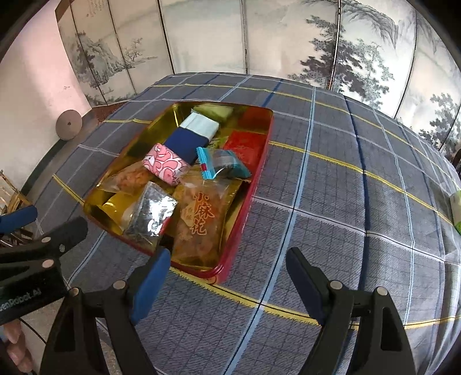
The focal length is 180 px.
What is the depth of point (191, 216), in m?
0.16
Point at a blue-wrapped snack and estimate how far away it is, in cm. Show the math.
Position in the image: (216, 161)
Edges: (223, 149), (223, 177)
Span in the image = 177 - 149 = 28 px
True span ~ 2.9 cm
Depth = focal length * true span / span in the image = 180 * 2.9 / 28 = 18.6 cm
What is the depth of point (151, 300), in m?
0.07
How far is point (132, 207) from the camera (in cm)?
17.5
